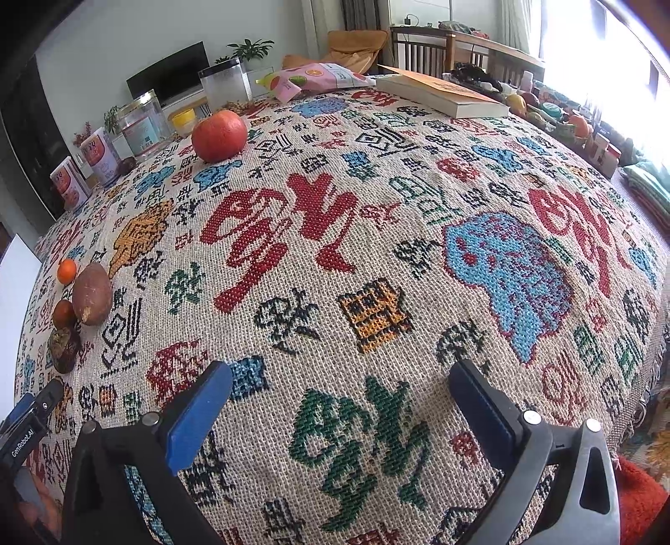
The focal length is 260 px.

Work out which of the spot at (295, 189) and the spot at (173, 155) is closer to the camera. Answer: spot at (295, 189)
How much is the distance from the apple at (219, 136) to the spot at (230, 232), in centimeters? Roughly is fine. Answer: 14
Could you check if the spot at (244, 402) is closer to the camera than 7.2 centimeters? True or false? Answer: false
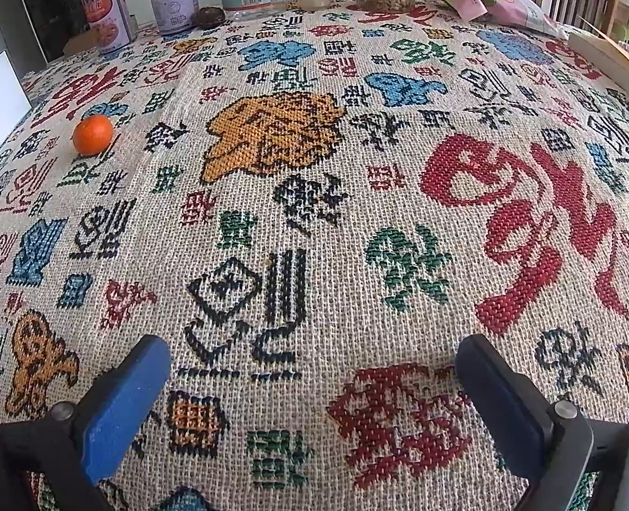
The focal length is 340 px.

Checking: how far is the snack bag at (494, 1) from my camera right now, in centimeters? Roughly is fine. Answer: 29
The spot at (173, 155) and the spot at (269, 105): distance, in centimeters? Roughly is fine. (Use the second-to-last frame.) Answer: 19
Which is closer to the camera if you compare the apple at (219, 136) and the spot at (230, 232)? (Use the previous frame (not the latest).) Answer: spot at (230, 232)
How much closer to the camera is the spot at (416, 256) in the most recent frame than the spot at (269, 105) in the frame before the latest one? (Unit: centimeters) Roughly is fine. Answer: 23
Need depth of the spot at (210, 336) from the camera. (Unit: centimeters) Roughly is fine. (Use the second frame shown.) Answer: 12
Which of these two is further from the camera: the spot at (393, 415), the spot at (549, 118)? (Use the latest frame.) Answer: spot at (549, 118)
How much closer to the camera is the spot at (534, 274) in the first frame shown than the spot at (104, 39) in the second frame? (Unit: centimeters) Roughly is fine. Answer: 22
